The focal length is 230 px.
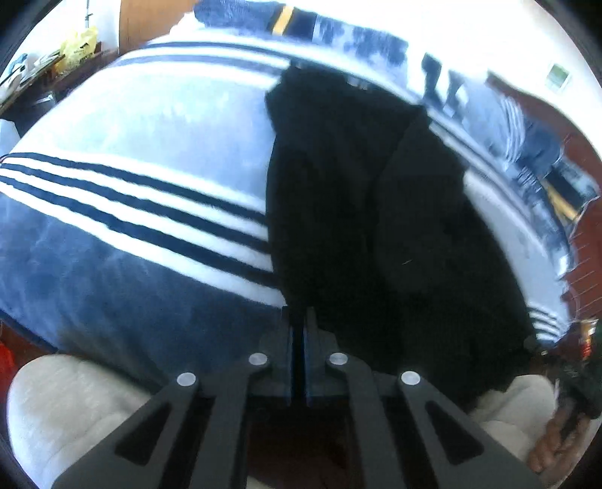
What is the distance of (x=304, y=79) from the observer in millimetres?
308

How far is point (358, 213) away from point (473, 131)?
93.2 centimetres

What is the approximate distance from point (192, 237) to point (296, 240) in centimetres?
8.0

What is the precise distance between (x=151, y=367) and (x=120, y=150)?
8.51 inches

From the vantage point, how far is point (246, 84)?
0.29 meters

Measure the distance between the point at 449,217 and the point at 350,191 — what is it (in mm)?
157

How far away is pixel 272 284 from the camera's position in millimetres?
166

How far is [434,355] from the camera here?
162 millimetres

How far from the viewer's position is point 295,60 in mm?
428

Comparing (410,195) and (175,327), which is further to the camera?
(410,195)

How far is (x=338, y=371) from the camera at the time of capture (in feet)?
0.24

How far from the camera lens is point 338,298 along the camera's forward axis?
160mm

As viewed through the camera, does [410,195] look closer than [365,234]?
No

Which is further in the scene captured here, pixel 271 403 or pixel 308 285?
pixel 308 285

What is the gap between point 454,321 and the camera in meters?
0.19

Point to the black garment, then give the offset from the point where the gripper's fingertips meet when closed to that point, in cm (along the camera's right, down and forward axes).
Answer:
[361, 210], offset (5.7, -7.1, 6.6)

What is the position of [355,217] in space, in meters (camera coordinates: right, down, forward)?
(0.050, -0.029, 0.191)

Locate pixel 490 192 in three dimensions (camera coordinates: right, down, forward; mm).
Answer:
(493, -151, 420)
